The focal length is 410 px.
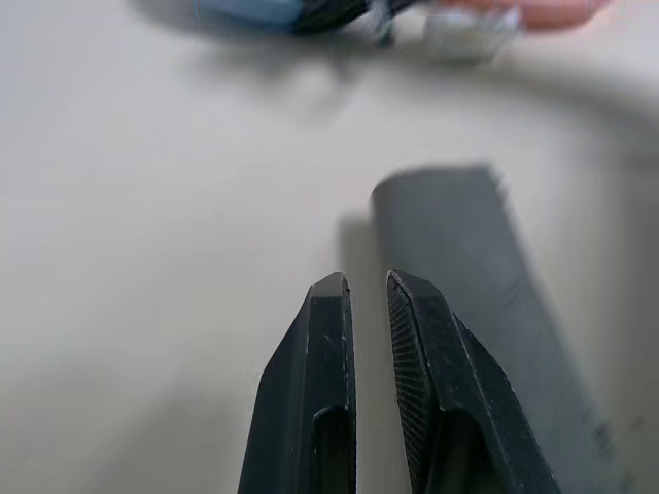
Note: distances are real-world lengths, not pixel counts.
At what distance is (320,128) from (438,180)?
0.10 metres

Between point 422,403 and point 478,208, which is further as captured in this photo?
point 478,208

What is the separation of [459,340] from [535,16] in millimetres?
364

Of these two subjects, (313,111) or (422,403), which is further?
(313,111)

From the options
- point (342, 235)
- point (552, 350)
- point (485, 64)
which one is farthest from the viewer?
point (485, 64)

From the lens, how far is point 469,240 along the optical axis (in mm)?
164

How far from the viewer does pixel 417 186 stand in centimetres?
17.6

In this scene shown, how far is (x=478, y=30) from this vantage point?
295 millimetres

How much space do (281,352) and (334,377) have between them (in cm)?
1.2

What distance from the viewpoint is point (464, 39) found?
296 millimetres

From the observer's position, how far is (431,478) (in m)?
0.06

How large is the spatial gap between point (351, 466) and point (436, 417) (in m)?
0.01

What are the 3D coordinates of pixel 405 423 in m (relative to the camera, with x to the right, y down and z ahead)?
(0.015, 0.034, 0.080)

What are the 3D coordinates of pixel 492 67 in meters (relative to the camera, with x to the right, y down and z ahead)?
(0.122, -0.137, 0.304)

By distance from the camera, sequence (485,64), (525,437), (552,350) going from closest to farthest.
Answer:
(525,437) → (552,350) → (485,64)

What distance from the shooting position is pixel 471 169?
0.599ft

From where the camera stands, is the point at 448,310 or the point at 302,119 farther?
the point at 302,119

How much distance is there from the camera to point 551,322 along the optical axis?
148mm

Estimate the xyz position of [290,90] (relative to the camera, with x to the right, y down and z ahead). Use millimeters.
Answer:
(-27, -108, 277)

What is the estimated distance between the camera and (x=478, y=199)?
0.18m

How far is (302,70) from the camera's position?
0.958 feet

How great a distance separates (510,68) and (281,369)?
1.046 ft
